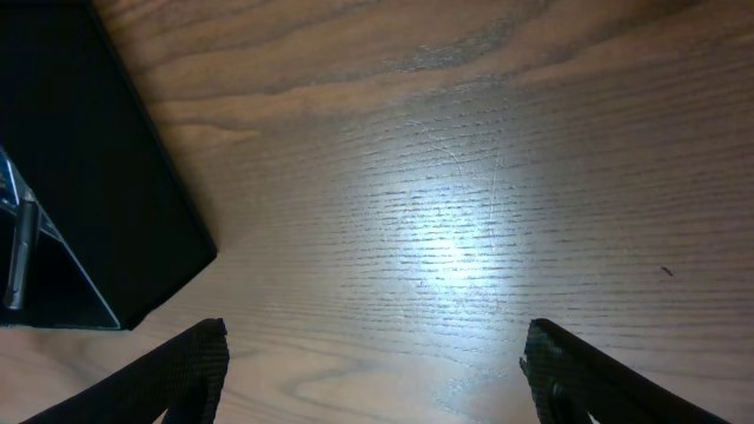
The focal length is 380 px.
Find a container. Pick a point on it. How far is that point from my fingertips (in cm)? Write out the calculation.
Where the fingertips would meet: at (372, 350), depth: about 9.5 cm
Container: at (83, 177), depth: about 21.1 cm
Ahead = object depth - fingertip depth = 21.1 - 9.5 = 11.6 cm
Right of the fingertips: about -16.1 cm
Down from the fingertips: about -5.3 cm
Straight-line distance = sqrt(ahead^2 + right^2 + down^2) = sqrt(11.6^2 + (-16.1)^2 + (-5.3)^2) = 20.5 cm
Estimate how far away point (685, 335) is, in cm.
19.0
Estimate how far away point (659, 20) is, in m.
0.140
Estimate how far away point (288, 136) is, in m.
0.219
